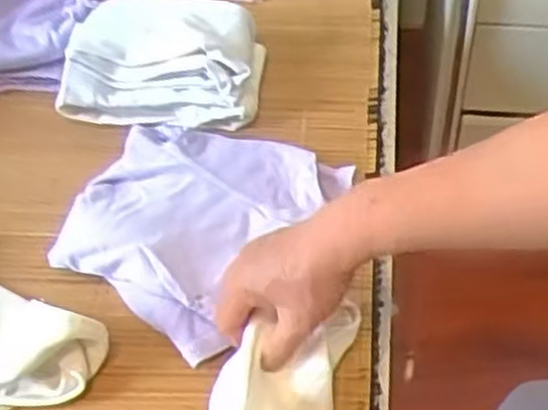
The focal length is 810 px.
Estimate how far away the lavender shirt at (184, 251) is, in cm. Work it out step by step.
Edges: (348, 165), (193, 368)
Physical span ≈ 21.9 cm
Apparent span = √((348 − 193)² + (368 − 165)²) = 255 px
Depth = focal length × physical span ÷ apparent span = 810 × 21.9 ÷ 255 = 69.6 cm
